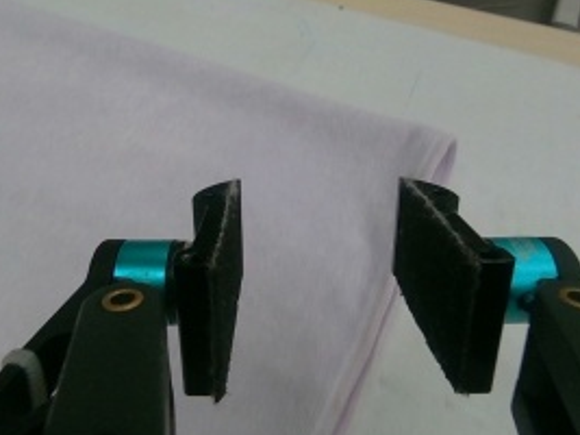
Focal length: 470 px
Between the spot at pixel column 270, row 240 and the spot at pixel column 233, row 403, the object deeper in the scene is the spot at pixel column 270, row 240.
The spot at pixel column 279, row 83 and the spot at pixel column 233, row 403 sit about 18.4 centimetres from each other.
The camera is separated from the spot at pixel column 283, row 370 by 18.0 centimetres.
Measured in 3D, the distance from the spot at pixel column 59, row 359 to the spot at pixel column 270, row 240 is 14.8 centimetres.
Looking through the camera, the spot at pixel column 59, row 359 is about 6.9 centimetres away.
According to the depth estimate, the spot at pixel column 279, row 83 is 28.1 centimetres from the camera.
